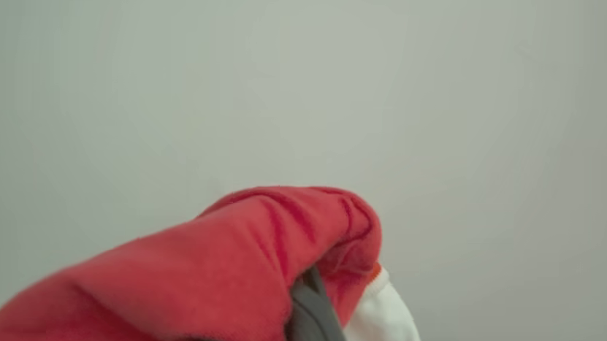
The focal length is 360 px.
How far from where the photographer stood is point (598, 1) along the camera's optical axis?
22.08 inches

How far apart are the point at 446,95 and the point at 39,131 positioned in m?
0.629

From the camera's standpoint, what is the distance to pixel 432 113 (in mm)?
576

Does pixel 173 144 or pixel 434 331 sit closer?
pixel 173 144

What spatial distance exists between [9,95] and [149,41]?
0.761 feet

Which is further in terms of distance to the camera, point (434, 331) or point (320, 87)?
point (434, 331)

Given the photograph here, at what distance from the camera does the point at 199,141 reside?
21.78 inches

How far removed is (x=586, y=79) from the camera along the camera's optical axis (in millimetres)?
583

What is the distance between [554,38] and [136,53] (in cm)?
61.8

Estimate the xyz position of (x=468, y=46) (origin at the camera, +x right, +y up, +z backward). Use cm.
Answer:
(24.1, 18.1, -55.9)

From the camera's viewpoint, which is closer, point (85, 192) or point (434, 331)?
point (85, 192)

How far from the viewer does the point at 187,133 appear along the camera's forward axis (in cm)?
54.9

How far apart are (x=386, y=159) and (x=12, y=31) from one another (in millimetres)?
588

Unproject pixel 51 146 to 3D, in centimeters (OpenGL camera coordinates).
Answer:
(-39.6, 3.9, -53.2)

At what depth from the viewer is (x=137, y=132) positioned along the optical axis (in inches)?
21.31

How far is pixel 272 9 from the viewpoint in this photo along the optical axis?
526 mm

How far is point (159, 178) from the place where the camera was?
0.560m

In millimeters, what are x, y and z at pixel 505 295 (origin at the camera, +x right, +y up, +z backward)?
(380, -236, -665)

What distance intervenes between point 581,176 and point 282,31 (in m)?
0.550

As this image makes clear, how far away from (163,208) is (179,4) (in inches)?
12.06

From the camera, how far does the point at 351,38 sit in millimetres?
543
